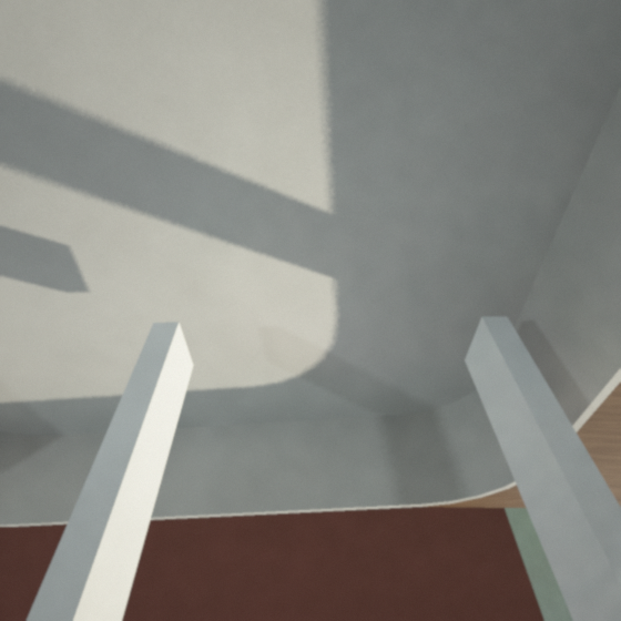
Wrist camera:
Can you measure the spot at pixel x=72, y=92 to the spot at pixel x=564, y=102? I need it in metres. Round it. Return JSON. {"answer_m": 0.11}
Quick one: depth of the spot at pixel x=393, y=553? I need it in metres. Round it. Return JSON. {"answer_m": 0.49}
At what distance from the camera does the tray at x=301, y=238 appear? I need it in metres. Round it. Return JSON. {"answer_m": 0.11}
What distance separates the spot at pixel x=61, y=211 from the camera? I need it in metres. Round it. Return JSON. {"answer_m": 0.10}
